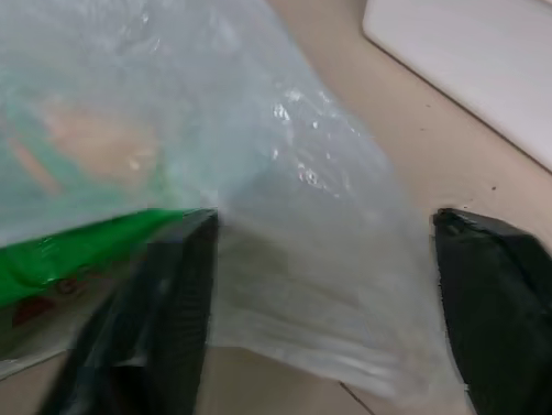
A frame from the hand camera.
### how far away is pixel (443,277) from the camera in this shot
Tell me briefly.
The estimated depth of pixel (443,277) from the camera is 9.8 cm.

### How much distance separates the camera from pixel (496,277)? Tell me briefly.
In camera coordinates, pixel (496,277) has a depth of 7.1 cm.

### which is deeper pixel (210,269) or pixel (510,259)
Tell me briefly.
For pixel (210,269) versus pixel (510,259), the deeper object is pixel (210,269).

